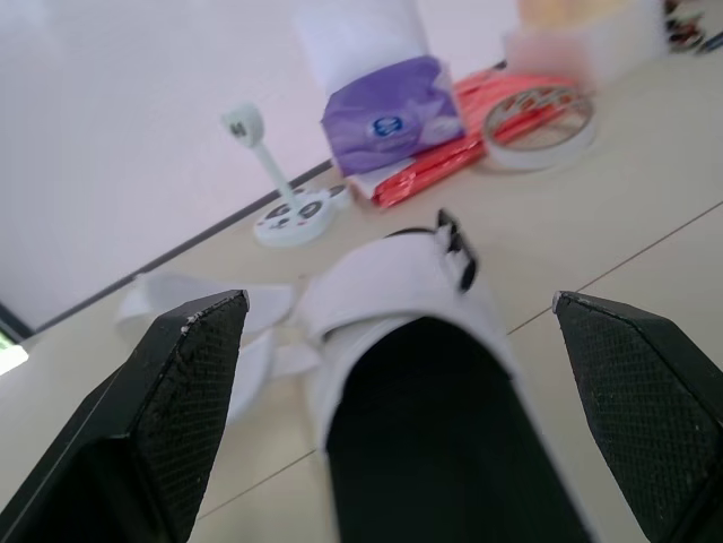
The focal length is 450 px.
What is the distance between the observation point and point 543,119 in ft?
1.232

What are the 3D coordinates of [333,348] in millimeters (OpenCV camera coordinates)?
(-12, 32, 188)

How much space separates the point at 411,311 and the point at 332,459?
2.70 inches

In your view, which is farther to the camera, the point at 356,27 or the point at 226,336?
the point at 356,27

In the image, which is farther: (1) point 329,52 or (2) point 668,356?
(1) point 329,52

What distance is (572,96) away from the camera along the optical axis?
0.370 m

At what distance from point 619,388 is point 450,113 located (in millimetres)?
344

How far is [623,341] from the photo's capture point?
0.075 meters

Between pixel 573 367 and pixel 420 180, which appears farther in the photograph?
pixel 420 180

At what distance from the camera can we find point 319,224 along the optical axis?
41.5 cm

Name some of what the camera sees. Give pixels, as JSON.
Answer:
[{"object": "sandal", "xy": [412, 328]}]

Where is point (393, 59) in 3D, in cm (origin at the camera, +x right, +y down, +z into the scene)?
(2.9, -19.1, 39.7)

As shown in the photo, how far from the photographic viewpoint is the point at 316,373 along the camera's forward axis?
0.197m

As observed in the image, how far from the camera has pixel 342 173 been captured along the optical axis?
422 mm

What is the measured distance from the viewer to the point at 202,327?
75mm

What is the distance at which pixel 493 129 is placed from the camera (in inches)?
14.88

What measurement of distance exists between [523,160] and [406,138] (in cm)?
10.3

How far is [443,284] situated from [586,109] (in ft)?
0.869
